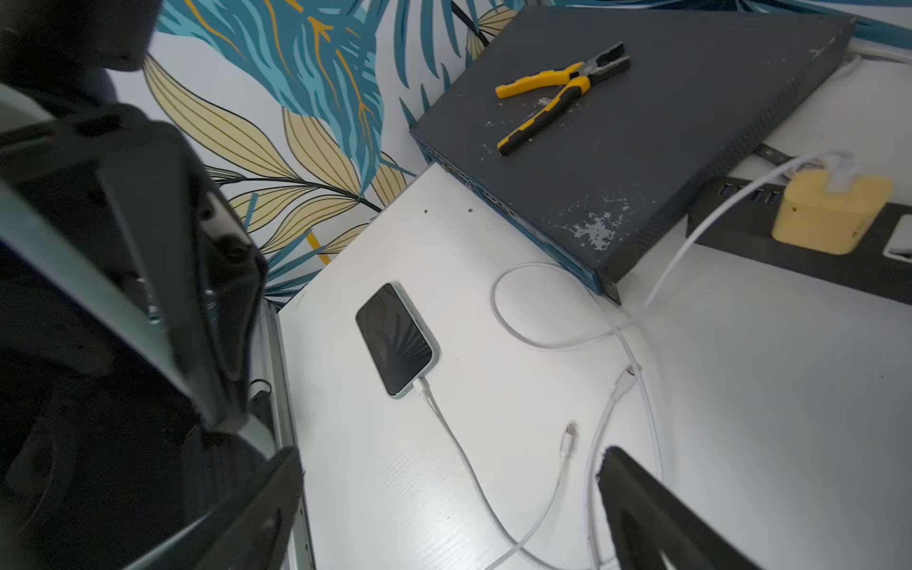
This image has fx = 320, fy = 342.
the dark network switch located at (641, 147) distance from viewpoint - 31.2 centimetres
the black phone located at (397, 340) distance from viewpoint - 40.2 centimetres
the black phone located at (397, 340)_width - 8.2 centimetres
